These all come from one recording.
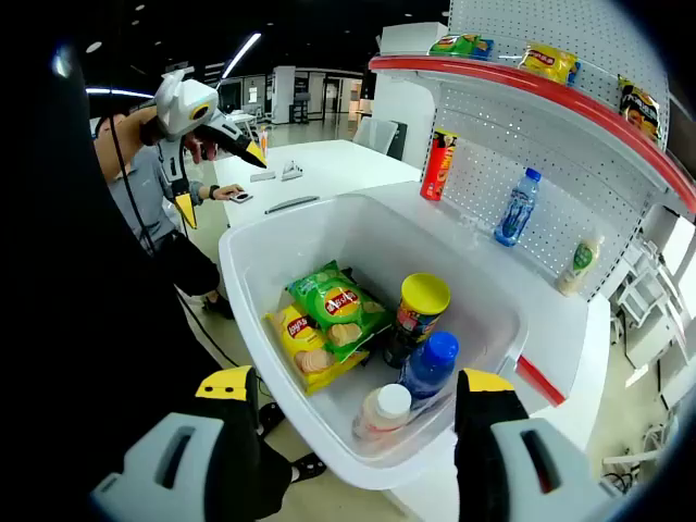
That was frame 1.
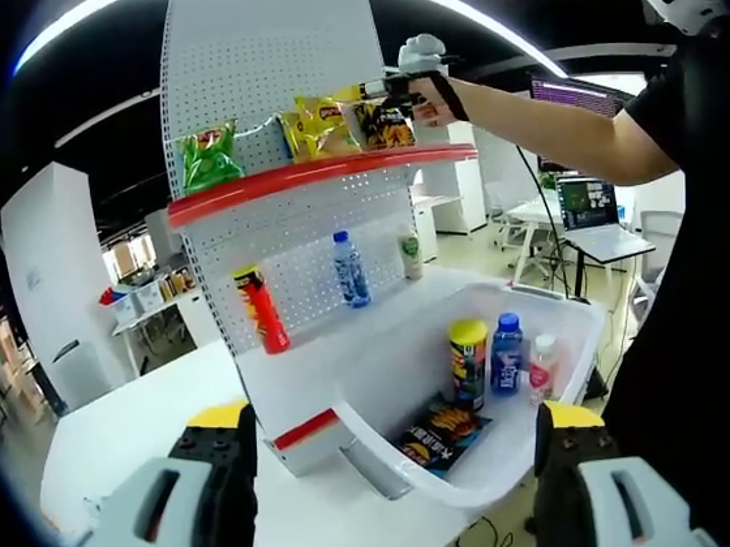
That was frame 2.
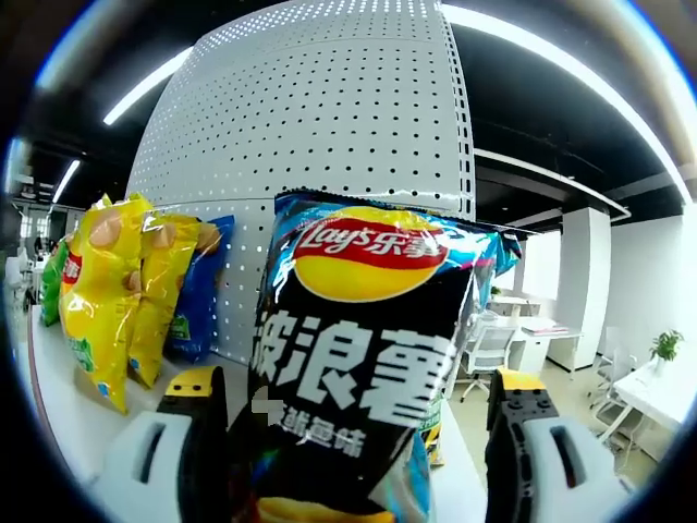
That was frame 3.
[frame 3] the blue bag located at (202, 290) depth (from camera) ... 22.4 cm
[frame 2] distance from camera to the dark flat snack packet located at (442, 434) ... 42.3 cm
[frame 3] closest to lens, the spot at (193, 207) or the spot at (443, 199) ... the spot at (443, 199)
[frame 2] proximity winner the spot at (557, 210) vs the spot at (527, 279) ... the spot at (557, 210)
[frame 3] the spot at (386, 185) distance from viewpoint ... 23.5 cm
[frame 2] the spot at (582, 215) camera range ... 81.9 cm
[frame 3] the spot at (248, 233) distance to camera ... 26.0 cm
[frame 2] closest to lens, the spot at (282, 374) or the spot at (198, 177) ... the spot at (198, 177)
